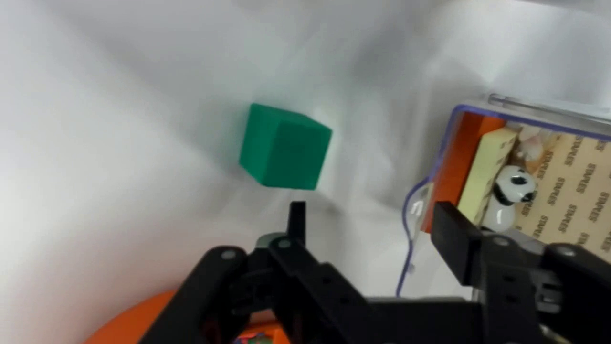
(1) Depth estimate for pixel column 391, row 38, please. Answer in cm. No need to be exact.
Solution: Looks like 18 cm.
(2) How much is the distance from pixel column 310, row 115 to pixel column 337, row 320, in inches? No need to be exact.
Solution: Approximately 5 in.
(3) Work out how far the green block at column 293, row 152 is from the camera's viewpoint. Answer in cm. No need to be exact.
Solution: It's roughly 15 cm from the lens.
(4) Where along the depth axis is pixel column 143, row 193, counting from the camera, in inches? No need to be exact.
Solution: Its depth is about 6 in.
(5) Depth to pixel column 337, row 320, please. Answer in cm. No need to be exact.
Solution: Close to 8 cm.
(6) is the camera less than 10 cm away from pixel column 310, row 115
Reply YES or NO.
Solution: NO
